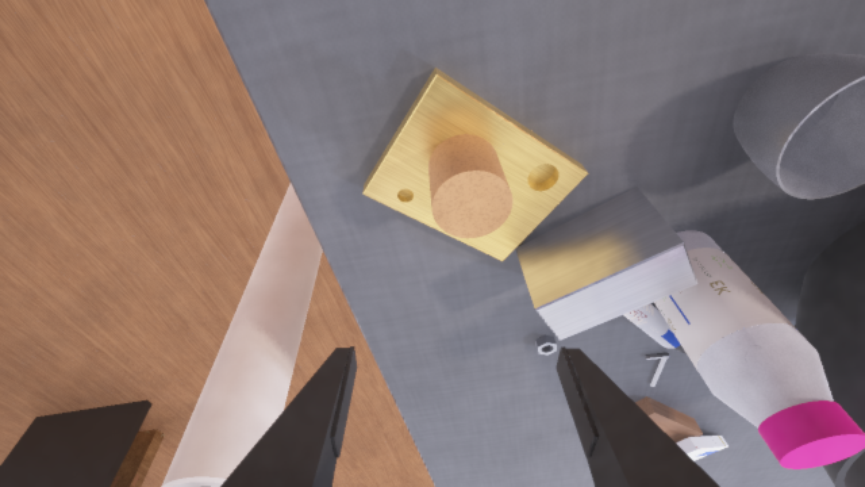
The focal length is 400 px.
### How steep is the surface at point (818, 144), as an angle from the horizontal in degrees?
77

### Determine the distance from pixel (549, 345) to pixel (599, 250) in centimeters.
11.5

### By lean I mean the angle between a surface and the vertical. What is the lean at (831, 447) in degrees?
90

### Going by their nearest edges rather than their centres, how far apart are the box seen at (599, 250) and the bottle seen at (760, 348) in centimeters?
1.4

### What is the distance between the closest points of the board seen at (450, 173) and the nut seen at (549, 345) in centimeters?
8.7

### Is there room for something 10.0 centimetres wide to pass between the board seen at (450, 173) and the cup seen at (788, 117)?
No

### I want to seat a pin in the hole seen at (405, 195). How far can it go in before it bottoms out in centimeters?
0.5

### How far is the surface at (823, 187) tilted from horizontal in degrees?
87

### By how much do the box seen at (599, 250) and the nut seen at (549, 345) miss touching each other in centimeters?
5.7

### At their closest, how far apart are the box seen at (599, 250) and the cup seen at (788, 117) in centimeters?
4.1

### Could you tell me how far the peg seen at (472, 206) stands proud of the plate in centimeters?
3.2

